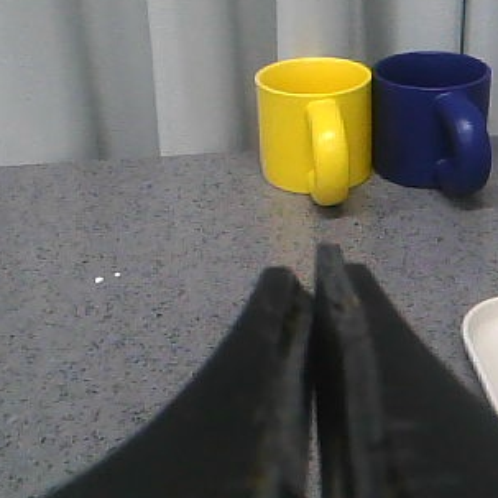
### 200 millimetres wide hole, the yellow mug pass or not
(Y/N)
Y

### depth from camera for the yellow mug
About 569 millimetres

